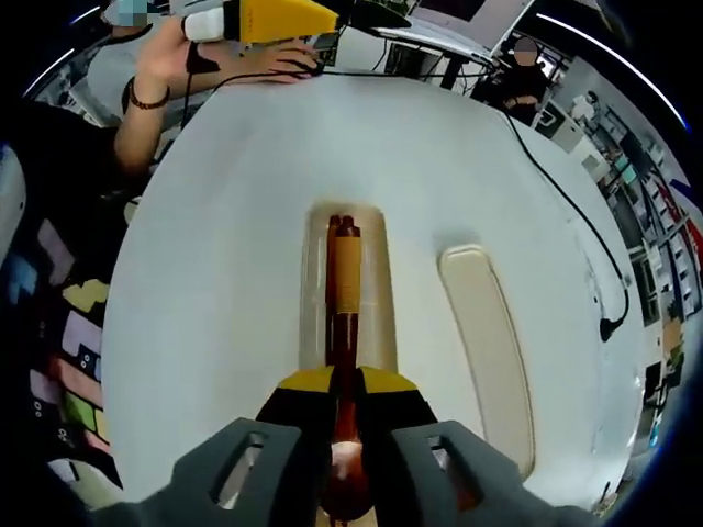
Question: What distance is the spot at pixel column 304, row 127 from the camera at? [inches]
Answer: roughly 8.8 in

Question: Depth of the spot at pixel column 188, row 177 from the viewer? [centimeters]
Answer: roughly 17.7 cm

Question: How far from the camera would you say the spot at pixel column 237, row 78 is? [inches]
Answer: roughly 10.1 in

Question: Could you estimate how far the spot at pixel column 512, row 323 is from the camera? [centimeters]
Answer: roughly 15.4 cm

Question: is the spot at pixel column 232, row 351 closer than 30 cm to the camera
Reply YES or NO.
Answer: YES

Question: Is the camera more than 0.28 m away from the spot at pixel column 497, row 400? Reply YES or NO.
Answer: NO

